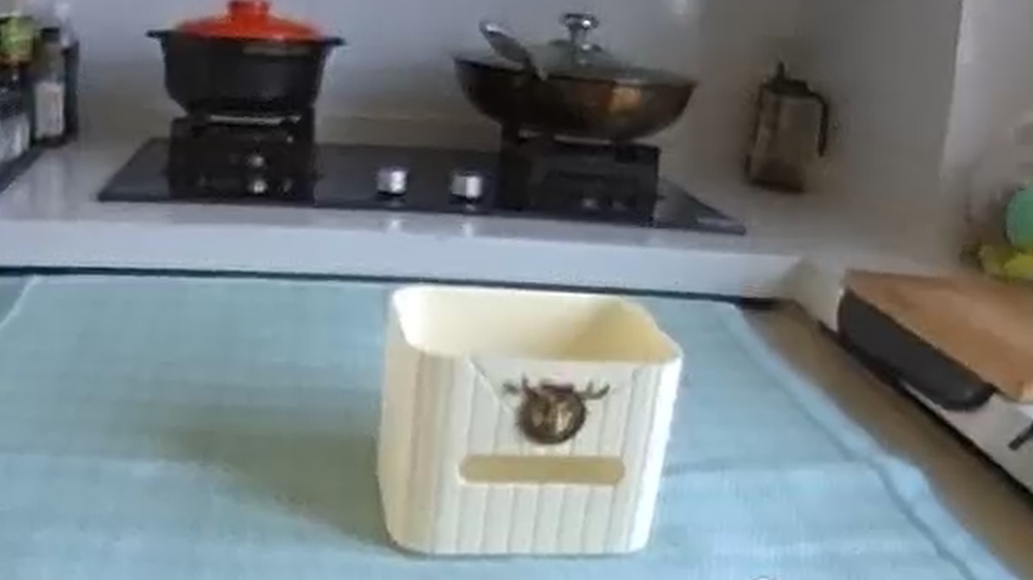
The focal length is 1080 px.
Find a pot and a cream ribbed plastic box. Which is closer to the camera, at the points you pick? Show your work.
Pot: at (579, 90), depth ≈ 122.7 cm
Cream ribbed plastic box: at (520, 404), depth ≈ 58.6 cm
Depths: 58.6 < 122.7
Closer: cream ribbed plastic box
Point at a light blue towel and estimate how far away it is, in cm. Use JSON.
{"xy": [127, 451], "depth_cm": 71.7}
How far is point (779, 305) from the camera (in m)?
1.16
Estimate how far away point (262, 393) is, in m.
0.83
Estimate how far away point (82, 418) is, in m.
0.76
